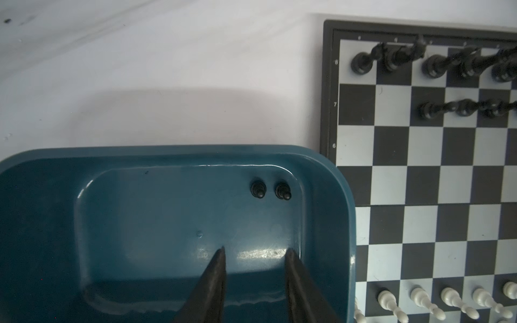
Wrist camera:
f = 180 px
**Given the wrist camera frame, should the end effector be moved up or down to point directly at the white pawn seen at (386, 298)?**
down

**Given the wrist camera frame, should the end effector be moved up or down to point directly at the black pawn seen at (361, 64)?**
up

**Side of the white pawn seen at (386, 298) with respect to the end effector: left or right?**
right

**How far should you strafe to line up with the black pawn seen at (361, 64)? Measure in mm. Roughly is fine. Positive means right.**
95

**Give me the side offset to the blue tray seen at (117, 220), measured from the fingertips. Measure in mm. Roughly is fine. Use signs: + is right.**
-132

**Is the board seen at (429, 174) within a radius of 90 millimetres around the gripper fingertips? (yes/no)**
no

